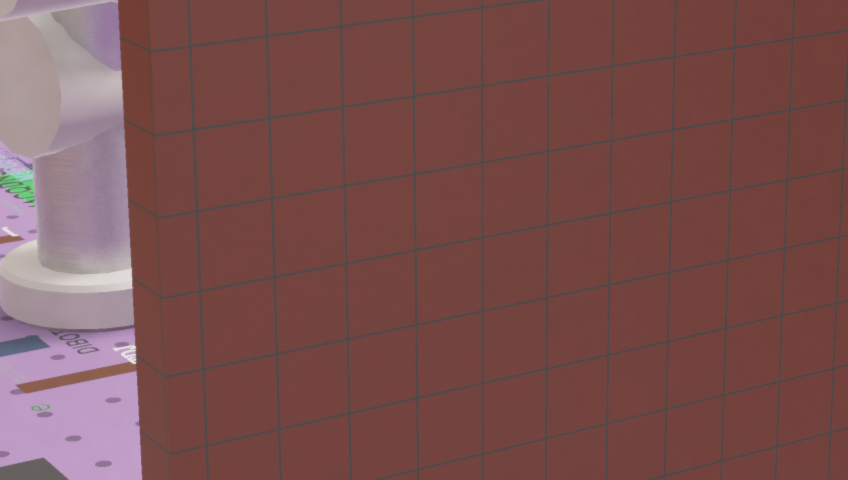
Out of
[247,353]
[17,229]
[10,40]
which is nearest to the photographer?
[247,353]

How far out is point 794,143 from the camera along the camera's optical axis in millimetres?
704

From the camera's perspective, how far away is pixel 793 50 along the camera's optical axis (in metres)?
0.69

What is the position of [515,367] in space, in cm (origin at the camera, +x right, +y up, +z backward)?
(2.7, -3.7, -67.1)

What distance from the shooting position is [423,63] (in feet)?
2.06

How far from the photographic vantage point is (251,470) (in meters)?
0.63

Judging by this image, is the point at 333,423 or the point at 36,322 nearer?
the point at 333,423

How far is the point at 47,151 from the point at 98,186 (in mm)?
47

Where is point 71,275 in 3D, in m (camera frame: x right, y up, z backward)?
(-0.250, -0.025, -1.632)

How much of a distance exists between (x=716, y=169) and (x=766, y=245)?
34 mm

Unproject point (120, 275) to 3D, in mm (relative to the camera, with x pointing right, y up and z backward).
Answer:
(-215, -25, -1630)

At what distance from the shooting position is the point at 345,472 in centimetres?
64.9

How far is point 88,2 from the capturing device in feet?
4.77

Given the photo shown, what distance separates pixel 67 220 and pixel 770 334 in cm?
97.5

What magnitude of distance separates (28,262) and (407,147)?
1.07m

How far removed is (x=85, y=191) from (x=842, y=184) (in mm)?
970

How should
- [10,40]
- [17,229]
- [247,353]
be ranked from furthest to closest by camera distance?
[17,229]
[10,40]
[247,353]

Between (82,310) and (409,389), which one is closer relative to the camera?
(409,389)

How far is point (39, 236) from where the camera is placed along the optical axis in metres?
1.65

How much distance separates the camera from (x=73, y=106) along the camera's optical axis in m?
1.57

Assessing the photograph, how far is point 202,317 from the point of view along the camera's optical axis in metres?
0.61

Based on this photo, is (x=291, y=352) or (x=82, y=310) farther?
(x=82, y=310)

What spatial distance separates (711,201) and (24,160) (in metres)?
1.44
